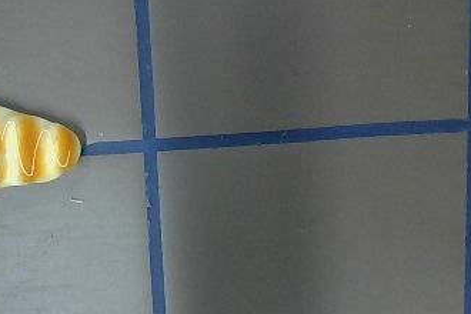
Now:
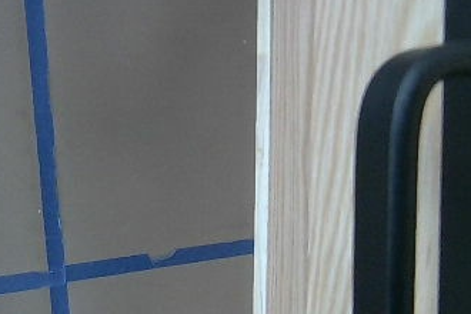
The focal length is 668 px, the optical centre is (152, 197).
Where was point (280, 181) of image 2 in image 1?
out of view
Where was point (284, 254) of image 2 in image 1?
out of view
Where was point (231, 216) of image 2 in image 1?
out of view
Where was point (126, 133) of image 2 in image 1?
out of view
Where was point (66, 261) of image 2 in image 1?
out of view
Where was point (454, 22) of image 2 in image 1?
out of view
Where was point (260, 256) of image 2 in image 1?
out of view
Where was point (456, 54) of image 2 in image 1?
out of view
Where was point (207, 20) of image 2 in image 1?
out of view
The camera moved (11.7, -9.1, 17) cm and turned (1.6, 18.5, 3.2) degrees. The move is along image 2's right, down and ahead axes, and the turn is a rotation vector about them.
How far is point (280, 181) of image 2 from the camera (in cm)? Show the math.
Same point in image 1: out of view, so can't triangulate
Depth ≈ 36.8 cm
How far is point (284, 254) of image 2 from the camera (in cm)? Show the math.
Same point in image 1: out of view, so can't triangulate
Depth ≈ 36.6 cm
